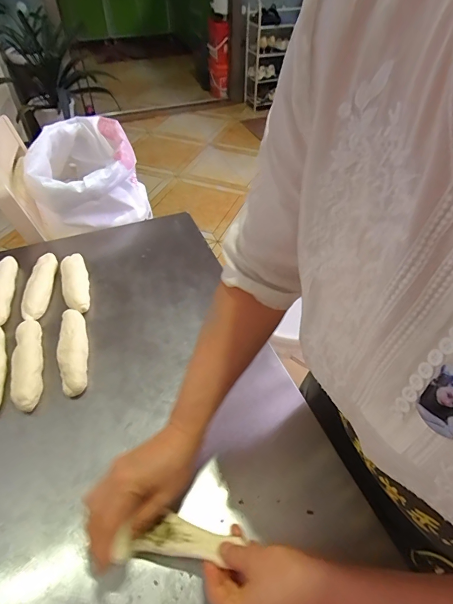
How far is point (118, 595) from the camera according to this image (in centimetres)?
37.3

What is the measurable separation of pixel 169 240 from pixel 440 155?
0.63 m

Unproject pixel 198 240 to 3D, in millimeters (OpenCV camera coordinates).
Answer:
(-59, -128, 759)

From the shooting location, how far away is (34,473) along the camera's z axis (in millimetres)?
452

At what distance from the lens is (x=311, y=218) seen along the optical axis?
27.5 centimetres

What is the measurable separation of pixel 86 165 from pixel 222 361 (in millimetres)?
839

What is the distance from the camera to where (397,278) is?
0.21 metres

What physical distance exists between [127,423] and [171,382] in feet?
0.27

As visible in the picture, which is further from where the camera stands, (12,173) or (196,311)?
(12,173)

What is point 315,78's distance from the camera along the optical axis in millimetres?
232

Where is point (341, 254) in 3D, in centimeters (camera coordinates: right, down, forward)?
(8.4, -3.5, 26.4)

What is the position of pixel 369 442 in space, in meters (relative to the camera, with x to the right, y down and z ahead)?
(0.109, 0.108, 0.278)

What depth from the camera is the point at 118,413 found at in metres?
0.51

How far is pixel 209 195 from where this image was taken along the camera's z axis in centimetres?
223.2

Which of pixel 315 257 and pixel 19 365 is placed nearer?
pixel 315 257

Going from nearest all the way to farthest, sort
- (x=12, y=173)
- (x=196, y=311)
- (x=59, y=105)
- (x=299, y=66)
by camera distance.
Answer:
1. (x=299, y=66)
2. (x=196, y=311)
3. (x=12, y=173)
4. (x=59, y=105)

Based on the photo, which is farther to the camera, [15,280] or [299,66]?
[15,280]

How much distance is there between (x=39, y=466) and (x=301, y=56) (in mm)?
513

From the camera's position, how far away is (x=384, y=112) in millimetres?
205

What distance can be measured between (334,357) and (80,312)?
1.508ft

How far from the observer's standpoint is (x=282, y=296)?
411 millimetres

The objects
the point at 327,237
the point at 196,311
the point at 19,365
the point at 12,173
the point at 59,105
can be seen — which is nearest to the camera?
the point at 327,237

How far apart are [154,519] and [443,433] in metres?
0.30
